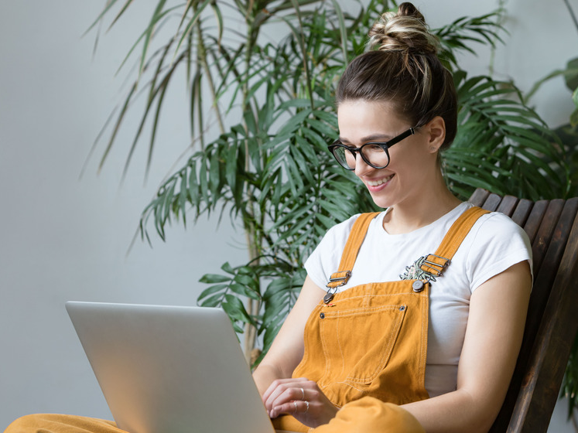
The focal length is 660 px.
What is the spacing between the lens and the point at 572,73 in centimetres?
243

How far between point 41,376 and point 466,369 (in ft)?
6.58

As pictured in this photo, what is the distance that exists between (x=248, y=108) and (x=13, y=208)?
1.06 m

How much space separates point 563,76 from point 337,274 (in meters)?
1.61

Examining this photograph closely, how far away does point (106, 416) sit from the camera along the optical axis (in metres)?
2.68

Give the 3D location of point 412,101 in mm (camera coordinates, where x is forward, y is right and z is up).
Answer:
(1196, 225, 209)

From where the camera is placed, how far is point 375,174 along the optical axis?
3.99ft

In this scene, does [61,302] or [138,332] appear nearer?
[138,332]

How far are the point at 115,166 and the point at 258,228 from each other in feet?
2.74

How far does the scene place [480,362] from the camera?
3.41ft

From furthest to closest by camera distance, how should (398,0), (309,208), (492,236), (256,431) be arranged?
(398,0), (309,208), (492,236), (256,431)

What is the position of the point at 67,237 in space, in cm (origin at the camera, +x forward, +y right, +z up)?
(259, -88, -8)

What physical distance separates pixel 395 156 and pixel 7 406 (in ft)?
6.67

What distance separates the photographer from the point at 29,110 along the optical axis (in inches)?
99.7

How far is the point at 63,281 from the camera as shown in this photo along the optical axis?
102 inches

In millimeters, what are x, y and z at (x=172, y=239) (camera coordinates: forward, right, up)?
(2708, -485, -95)

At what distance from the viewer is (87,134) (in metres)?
2.62

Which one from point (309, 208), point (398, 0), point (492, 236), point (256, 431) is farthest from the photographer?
point (398, 0)

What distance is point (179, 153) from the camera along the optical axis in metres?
2.71

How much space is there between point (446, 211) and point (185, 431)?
642 mm

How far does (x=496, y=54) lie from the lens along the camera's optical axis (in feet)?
8.54

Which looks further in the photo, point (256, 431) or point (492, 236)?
point (492, 236)

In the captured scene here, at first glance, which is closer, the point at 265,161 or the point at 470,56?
the point at 265,161
